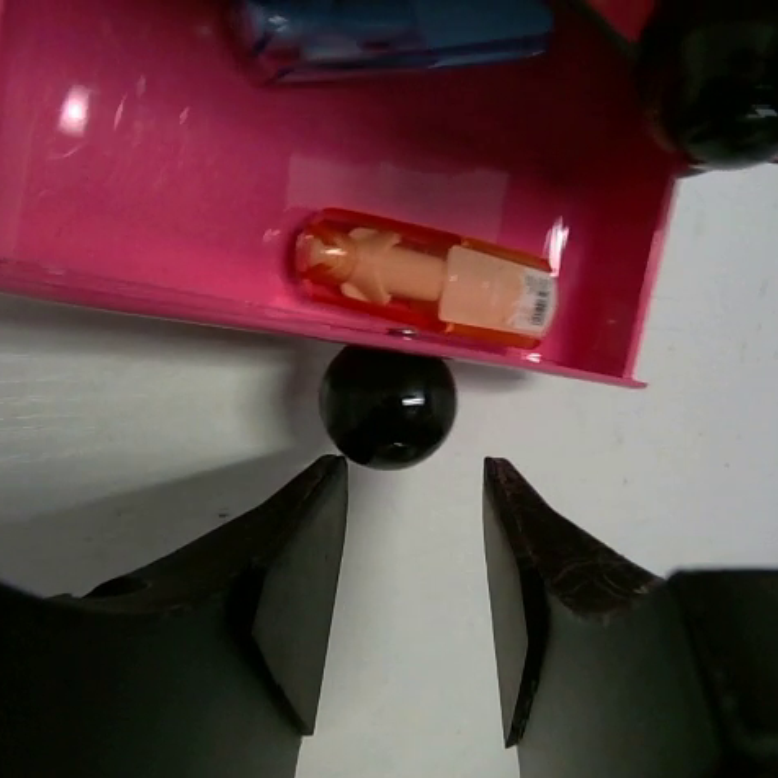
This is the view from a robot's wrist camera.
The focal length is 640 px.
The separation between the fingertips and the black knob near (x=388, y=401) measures 23 millimetres.
